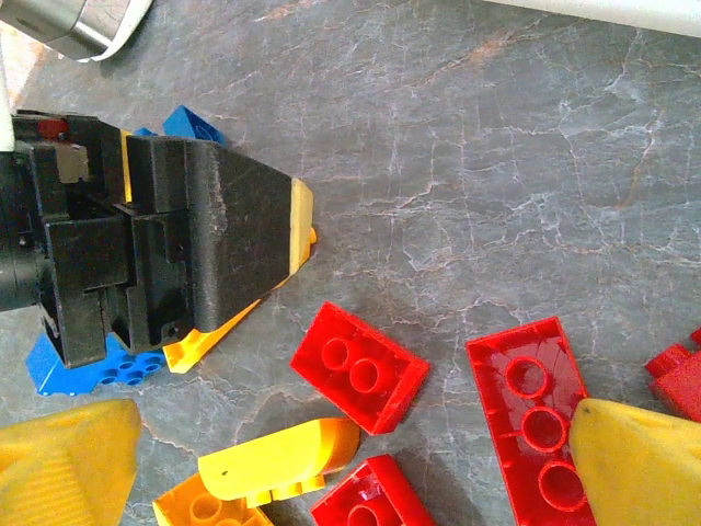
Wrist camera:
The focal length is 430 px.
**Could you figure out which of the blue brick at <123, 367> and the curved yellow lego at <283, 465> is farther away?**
the blue brick

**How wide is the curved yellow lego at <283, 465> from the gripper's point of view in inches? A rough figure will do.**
1 inch

